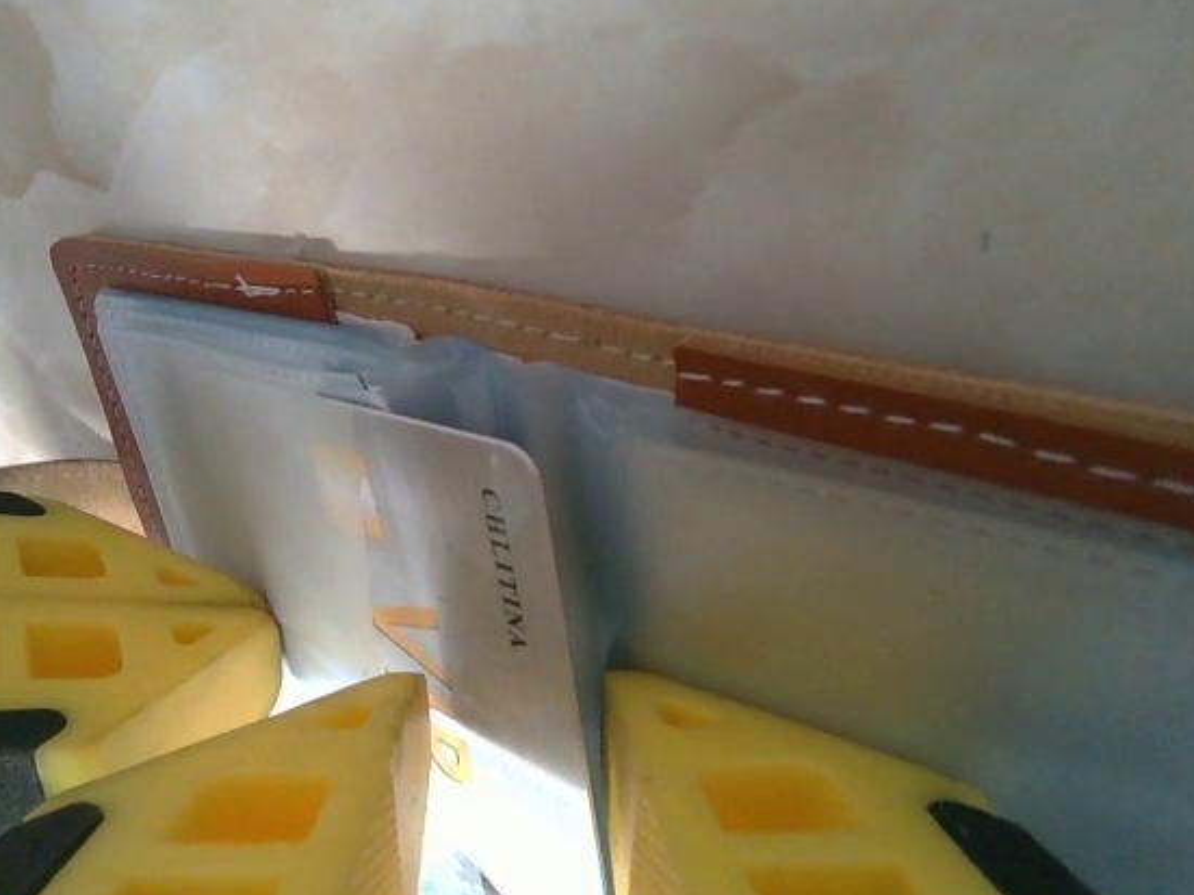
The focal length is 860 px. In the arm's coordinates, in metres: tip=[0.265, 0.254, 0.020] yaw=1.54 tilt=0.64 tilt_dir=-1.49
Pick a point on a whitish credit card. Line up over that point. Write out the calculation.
Whitish credit card: pixel (479, 555)
Going straight down, the gripper lands at: (517, 712)
Error right in the picture: about -0.004 m
Error up in the picture: about 0.021 m
Picture right, in the arm's axes = (cos(yaw), sin(yaw)) = (cos(1.54), sin(1.54)) = (0.031, 1.000)
Picture up, in the arm's axes = (-sin(yaw), cos(yaw)) = (-1.000, 0.031)
Move = error right * picture right + error up * picture up = -0.004 * (0.031, 1.000) + 0.021 * (-1.000, 0.031) = (-0.021, -0.003) m
New position = tip + move = (0.265, 0.254) + (-0.021, -0.003) = (0.244, 0.251) m
Length of the move = sqrt((-0.021)^2 + (-0.003)^2) = 0.021 m
Lined up before the move (within 0.02 m)? 0.021 >= 0.02, so no
